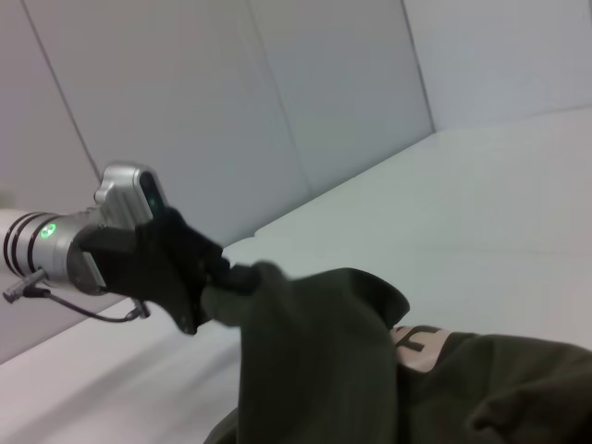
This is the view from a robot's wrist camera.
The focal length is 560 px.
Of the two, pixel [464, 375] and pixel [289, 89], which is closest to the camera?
Pixel [464, 375].

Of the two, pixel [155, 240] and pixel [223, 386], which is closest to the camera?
Pixel [155, 240].

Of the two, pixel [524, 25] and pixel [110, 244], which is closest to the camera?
Pixel [110, 244].

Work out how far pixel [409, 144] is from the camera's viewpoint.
1.319 metres.

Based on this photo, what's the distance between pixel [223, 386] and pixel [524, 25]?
0.916 metres.

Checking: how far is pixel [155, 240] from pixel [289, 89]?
0.737 metres.

